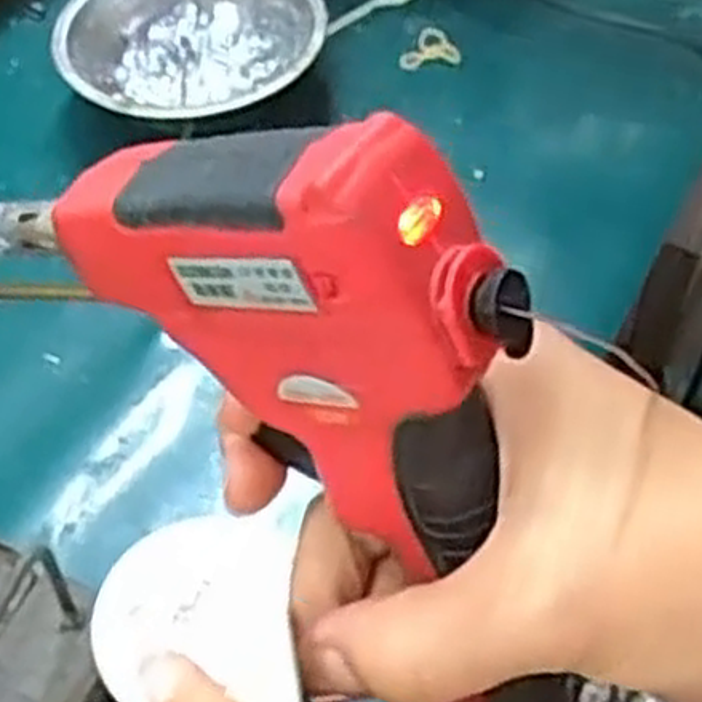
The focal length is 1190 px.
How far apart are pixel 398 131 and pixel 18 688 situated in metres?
0.25

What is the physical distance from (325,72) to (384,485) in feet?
1.26

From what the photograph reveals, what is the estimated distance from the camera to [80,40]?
56.2 centimetres

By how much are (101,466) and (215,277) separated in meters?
0.24

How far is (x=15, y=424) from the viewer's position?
1.498 feet

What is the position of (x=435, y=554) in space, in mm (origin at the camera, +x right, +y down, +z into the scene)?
(17, 41, 242)

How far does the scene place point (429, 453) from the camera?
23.1 cm

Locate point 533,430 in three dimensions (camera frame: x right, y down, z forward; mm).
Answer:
(35, 15, 235)

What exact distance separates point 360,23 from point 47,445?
0.943 feet

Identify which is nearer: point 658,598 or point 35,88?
point 658,598

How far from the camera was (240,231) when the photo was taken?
209 millimetres

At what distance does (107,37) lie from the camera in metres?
0.58

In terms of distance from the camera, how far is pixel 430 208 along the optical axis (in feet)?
0.67

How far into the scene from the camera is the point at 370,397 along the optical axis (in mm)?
223

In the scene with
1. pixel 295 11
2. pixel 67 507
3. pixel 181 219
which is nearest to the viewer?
pixel 181 219

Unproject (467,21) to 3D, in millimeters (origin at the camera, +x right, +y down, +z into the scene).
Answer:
(59, -167, 608)

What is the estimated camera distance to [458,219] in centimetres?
20.8

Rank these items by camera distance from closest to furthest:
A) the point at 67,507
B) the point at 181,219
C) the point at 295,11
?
1. the point at 181,219
2. the point at 67,507
3. the point at 295,11

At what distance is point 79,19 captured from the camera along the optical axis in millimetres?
560

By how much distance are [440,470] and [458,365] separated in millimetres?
33

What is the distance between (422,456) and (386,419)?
12mm

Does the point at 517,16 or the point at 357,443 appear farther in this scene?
the point at 517,16

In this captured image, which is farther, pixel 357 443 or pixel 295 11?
pixel 295 11
